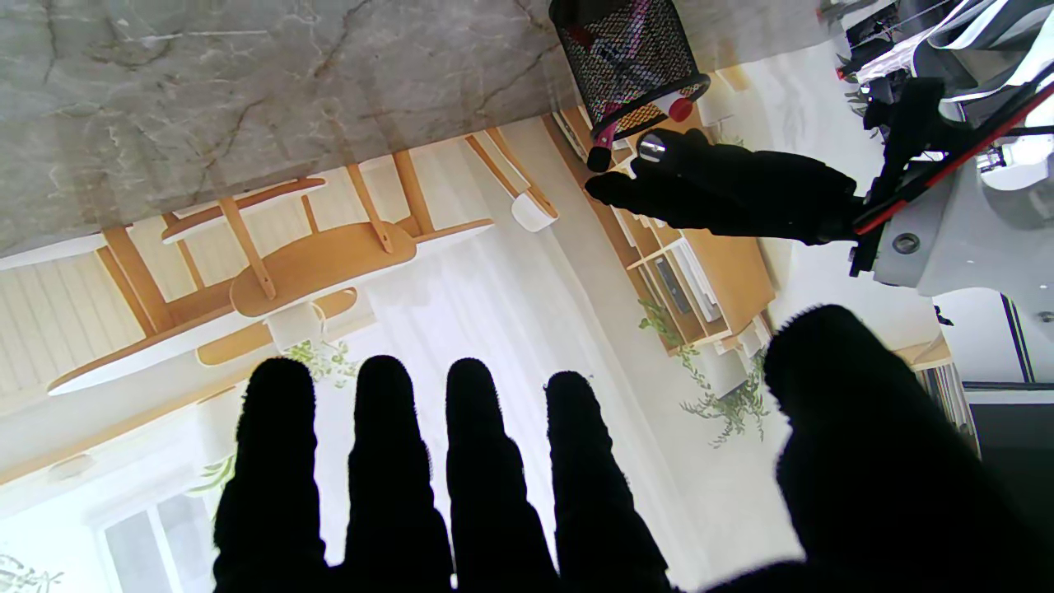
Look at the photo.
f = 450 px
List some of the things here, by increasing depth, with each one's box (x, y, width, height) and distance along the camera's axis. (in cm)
1. black mesh pen holder: [549, 0, 161, 150], 31.0 cm
2. pink pen: [587, 103, 33, 70], 33.7 cm

